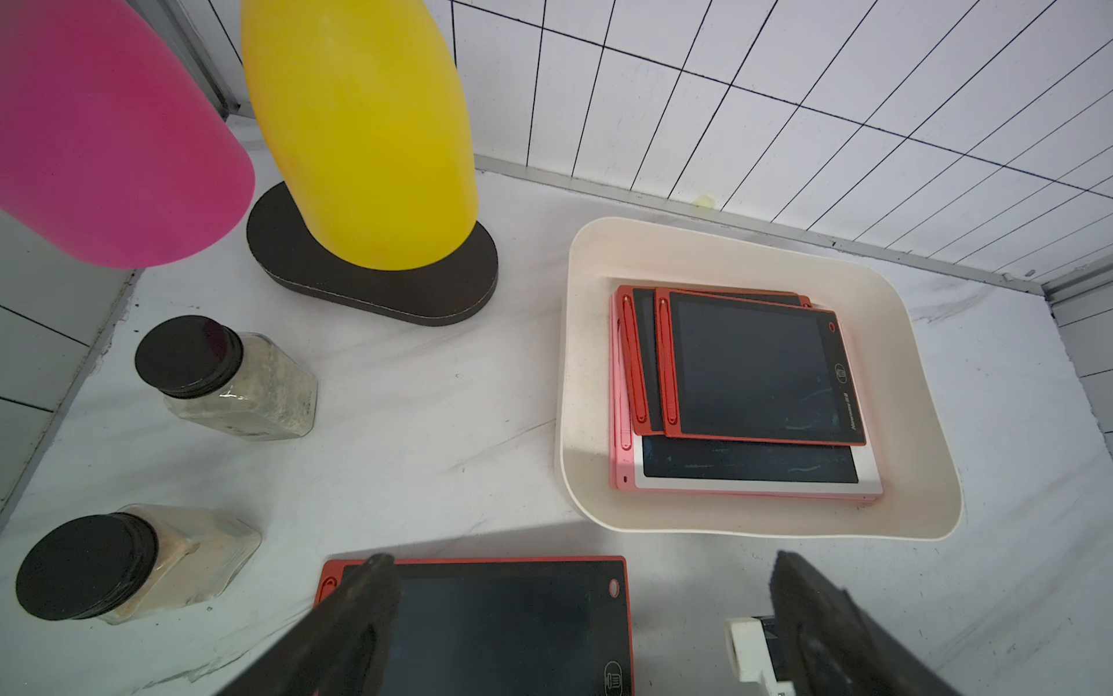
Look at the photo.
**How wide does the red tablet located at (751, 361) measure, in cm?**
14.5cm

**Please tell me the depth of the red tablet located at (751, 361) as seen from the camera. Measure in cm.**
40.9cm

